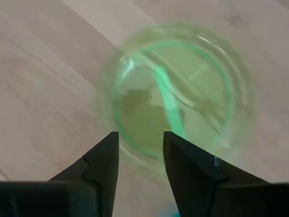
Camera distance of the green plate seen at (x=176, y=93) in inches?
Maybe 8 in.
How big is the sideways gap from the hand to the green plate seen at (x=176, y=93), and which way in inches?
Close to 2 in to the right.
